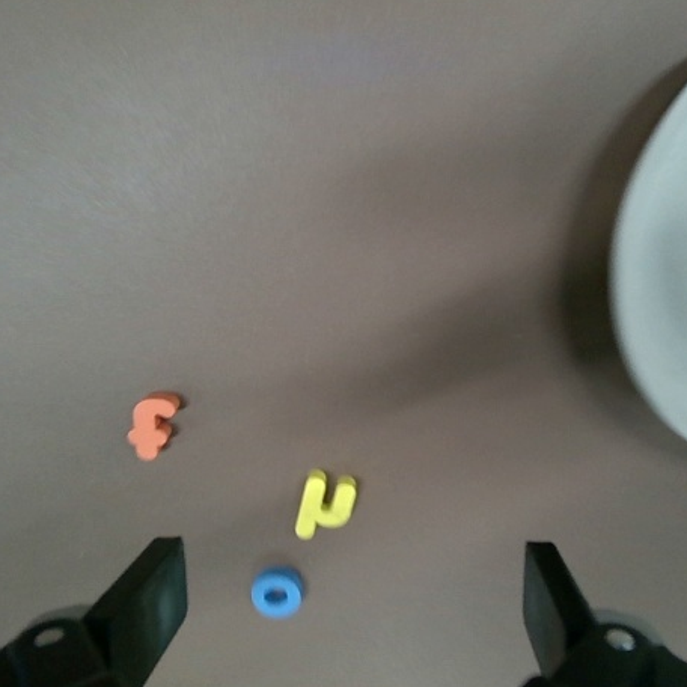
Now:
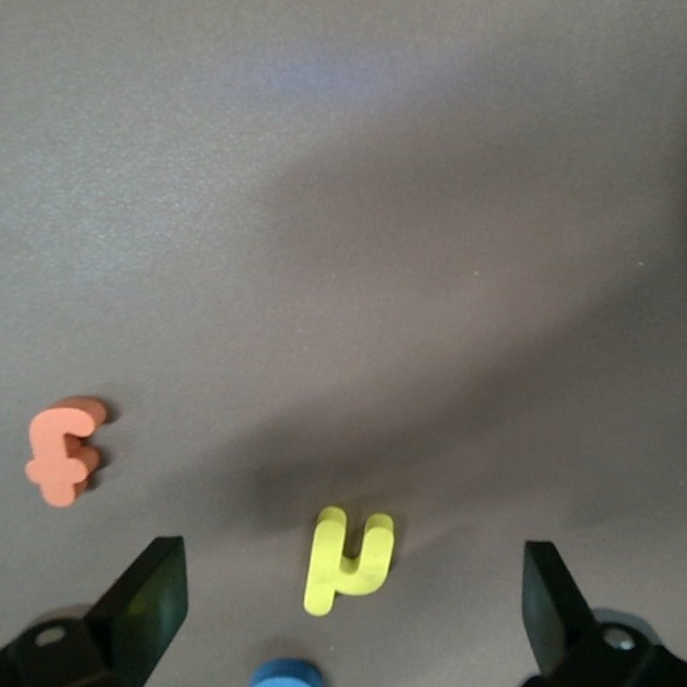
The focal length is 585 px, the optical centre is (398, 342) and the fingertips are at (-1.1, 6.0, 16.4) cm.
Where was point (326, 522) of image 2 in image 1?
[313, 479]
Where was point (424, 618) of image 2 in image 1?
[371, 544]
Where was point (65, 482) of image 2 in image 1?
[152, 445]
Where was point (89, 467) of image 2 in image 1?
[168, 435]
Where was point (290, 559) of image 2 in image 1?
[287, 500]
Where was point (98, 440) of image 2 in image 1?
[175, 419]
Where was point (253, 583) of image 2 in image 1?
[263, 515]
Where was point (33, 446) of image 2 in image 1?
[135, 421]
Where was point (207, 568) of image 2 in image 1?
[233, 504]
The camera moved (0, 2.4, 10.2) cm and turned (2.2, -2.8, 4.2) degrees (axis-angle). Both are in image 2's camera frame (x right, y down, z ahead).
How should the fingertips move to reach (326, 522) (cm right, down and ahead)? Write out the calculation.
Match in image 1: (313, 479)
Lens distortion: small
Without the rotation = (313, 479) rotated by (-2.2, 2.8, -4.2) degrees = (352, 507)
Parallax in x = 352 - 326 = 26 px
Pixels from centre = 352 - 398 = -46 px
Depth = (focal length · move right - pixels from centre · move ahead) / parallax = (585 · 0 - (-46) · 10.2) / 26 = (0 - (-469.2)) / 26 = 469.2 / 26 = 18.0 cm
Right of the camera = (x - centre x) · depth / focal length = (326 - 398) · 18.0 / 585 = -2.2 cm
Down from the camera = (y - centre y) · depth / focal length = (522 - 342) · 18.0 / 585 = 5.5 cm
From the fingertips = (right, down, depth) - fingertips = (-2.2, 5.5, 18.0) - (-1.1, 6.0, 16.4) = (-1.1, -0.5, 1.6) cm
Between the fingers? no
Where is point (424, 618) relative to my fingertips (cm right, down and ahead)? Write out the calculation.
Match in image 1: (371, 544)
Lens distortion: small
Without the rotation = (371, 544) rotated by (-2.2, 2.8, -4.2) degrees = (415, 570)
Parallax in y = 570 - 618 = -48 px
Pixels from centre = 570 - 342 = 228 px
Depth = (focal length · move down - pixels from centre · move ahead) / parallax = (585 · 2.4 - 228 · 10.2) / (-48) = (1404 - 2325.6) / (-48) = -921.6 / (-48) = 19.2 cm
Right of the camera = (x - centre x) · depth / focal length = (424 - 398) · 19.2 / 585 = 0.9 cm
Down from the camera = (y - centre y) · depth / focal length = (618 - 342) · 19.2 / 585 = 9.1 cm
From the fingertips = (right, down, depth) - fingertips = (0.9, 9.1, 19.2) - (-1.1, 6.0, 16.4) = (2.0, 3.1, 2.8) cm
Between the fingers? no
